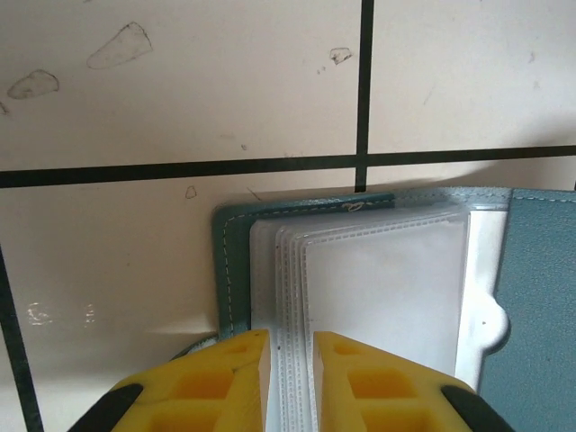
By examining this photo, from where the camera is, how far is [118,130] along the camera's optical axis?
0.287 feet

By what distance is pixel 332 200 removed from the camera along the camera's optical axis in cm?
10.9

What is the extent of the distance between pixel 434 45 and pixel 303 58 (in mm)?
43

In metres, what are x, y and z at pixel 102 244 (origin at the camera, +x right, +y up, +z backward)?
(-0.048, -0.007, -0.093)

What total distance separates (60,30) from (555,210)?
0.459ft

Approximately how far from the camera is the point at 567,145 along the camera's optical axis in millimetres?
136

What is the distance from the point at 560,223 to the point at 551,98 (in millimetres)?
52

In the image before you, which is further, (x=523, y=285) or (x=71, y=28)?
(x=523, y=285)

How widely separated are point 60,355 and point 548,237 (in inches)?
5.80

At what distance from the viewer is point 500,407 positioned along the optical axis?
0.137 metres

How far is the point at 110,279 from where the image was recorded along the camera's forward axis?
9.6cm

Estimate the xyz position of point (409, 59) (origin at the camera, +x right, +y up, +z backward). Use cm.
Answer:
(3.7, 4.8, -10.7)

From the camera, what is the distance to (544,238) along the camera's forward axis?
11.0 centimetres

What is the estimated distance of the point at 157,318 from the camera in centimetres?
10.3

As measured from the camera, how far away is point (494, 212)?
0.384 ft

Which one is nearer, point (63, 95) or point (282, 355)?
point (63, 95)

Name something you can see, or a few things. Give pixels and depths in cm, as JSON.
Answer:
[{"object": "tabletop", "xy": [180, 108], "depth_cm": 9.1}, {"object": "open card holder", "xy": [378, 288], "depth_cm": 10.3}]
